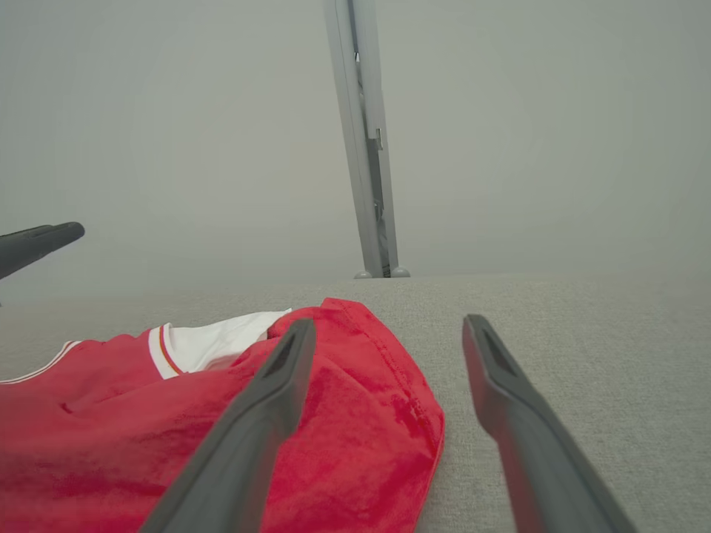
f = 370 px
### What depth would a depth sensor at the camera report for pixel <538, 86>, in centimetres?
About 54.8 centimetres

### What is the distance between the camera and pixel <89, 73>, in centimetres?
About 65.6 centimetres

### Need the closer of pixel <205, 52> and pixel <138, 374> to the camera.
Pixel <138, 374>

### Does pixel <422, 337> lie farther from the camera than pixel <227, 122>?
No

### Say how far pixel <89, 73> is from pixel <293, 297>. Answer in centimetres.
About 57.3 centimetres

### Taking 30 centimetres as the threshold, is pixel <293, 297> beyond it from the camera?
Yes

